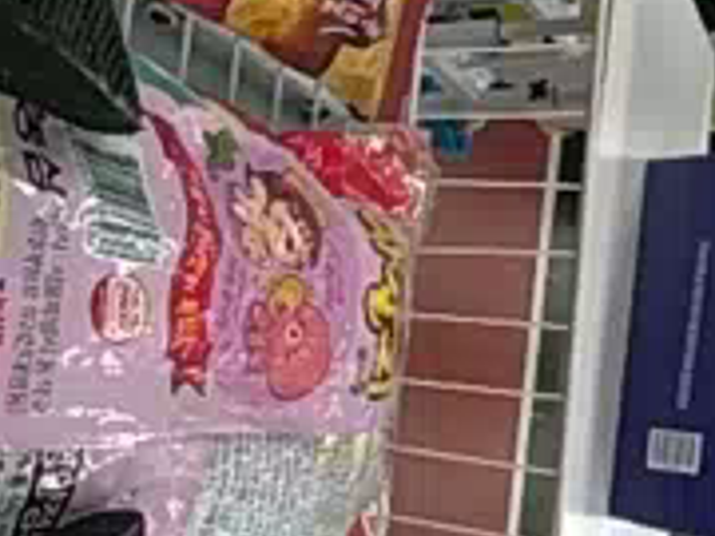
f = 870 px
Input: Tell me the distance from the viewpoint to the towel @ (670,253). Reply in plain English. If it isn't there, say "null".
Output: null
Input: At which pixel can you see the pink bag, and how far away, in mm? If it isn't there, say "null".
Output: (93,323), 163 millimeters
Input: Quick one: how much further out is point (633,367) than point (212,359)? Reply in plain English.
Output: The gap is 921 millimeters.
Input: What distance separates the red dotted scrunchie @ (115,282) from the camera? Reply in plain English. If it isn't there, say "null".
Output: null
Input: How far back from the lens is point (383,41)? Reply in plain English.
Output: About 316 millimeters from the camera.
